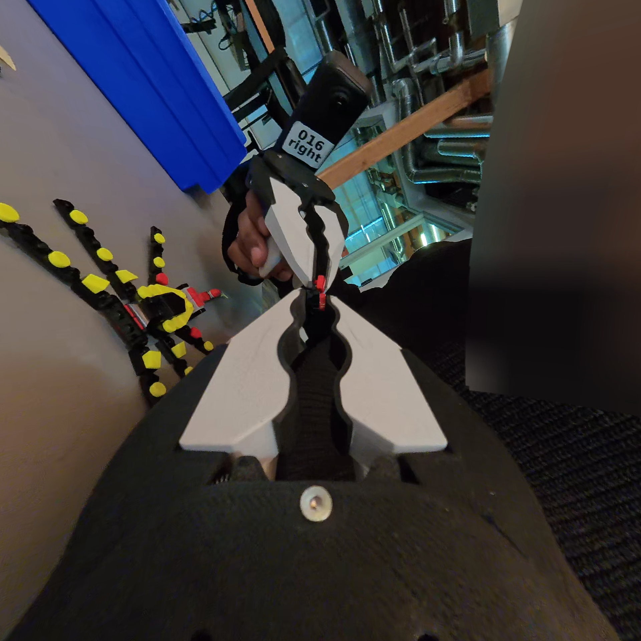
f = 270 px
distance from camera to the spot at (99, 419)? Approximately 11.9 centimetres.
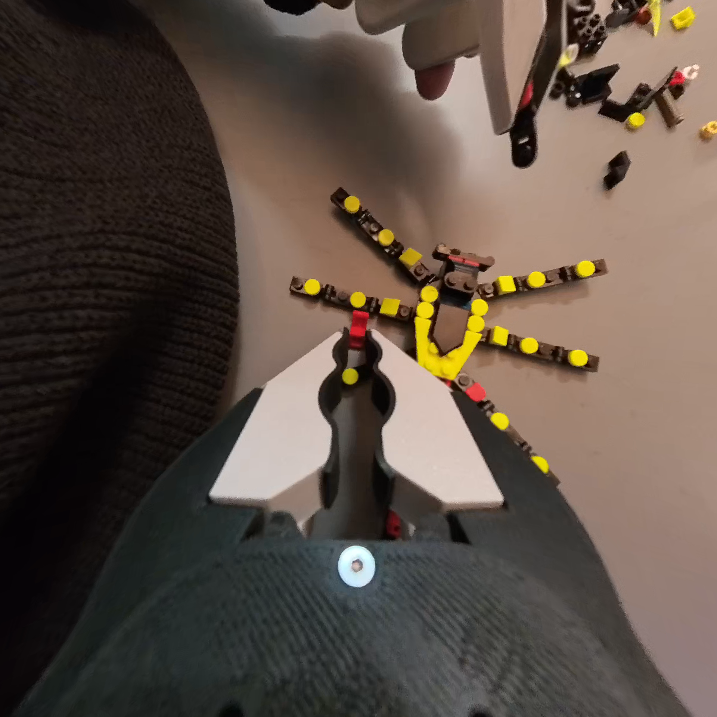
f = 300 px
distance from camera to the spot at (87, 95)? Approximately 11.9 centimetres.
